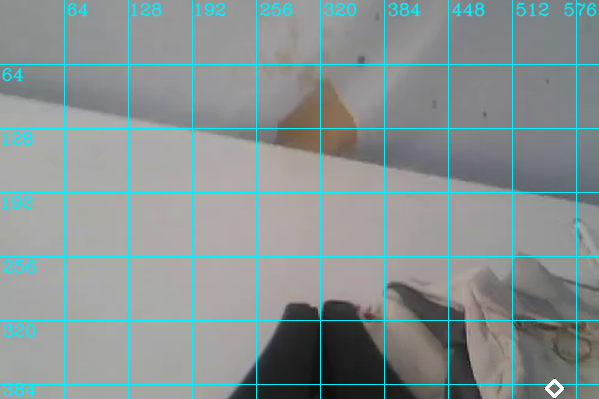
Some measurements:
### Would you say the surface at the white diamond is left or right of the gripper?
right

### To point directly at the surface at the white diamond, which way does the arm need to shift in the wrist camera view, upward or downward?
down

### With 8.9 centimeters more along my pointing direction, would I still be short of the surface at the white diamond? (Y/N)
Y

